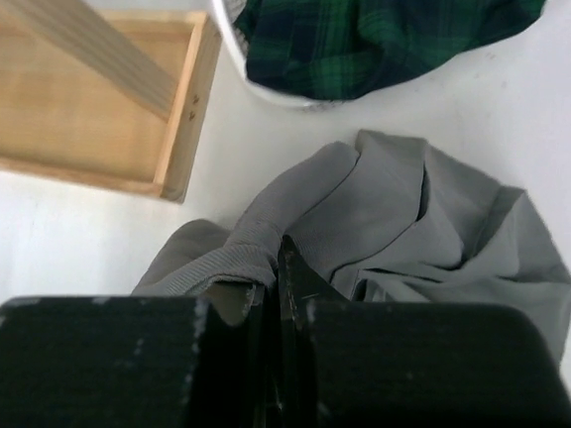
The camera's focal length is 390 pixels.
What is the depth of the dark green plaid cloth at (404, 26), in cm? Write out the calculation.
Actual size ≈ 28.7 cm
Opposite edges: (236, 26), (528, 26)
Size in the image = 528 − 236 = 292 px
Depth = focal length × actual size / size in the image = 390 × 28.7 / 292 = 38.3 cm
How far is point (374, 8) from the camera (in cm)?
32.4
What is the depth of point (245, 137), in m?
0.491
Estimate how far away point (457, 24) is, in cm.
31.9
